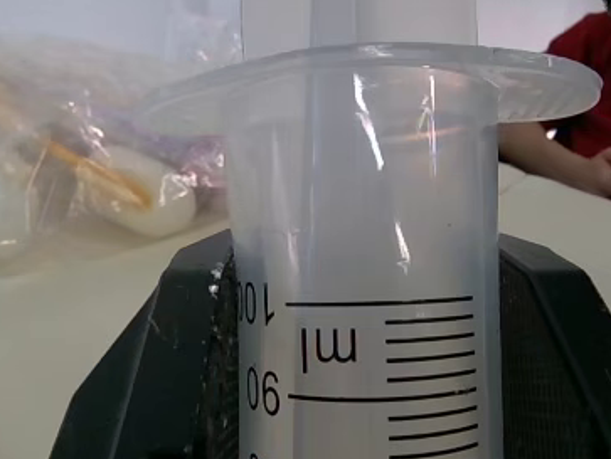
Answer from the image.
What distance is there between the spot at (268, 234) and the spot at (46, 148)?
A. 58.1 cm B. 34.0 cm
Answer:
B. 34.0 cm
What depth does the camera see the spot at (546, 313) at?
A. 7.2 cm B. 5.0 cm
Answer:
A. 7.2 cm
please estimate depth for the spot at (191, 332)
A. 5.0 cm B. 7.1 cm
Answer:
B. 7.1 cm
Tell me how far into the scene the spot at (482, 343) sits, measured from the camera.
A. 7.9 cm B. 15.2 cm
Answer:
A. 7.9 cm
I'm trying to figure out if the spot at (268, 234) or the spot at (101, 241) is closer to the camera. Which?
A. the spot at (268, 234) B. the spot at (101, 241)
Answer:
A. the spot at (268, 234)
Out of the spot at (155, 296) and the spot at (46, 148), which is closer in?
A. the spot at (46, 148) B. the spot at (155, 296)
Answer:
B. the spot at (155, 296)
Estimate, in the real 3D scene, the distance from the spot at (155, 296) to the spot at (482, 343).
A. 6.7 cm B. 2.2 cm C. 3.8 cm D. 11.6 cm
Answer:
C. 3.8 cm
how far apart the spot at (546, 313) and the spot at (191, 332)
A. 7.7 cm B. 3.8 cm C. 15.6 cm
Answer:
B. 3.8 cm
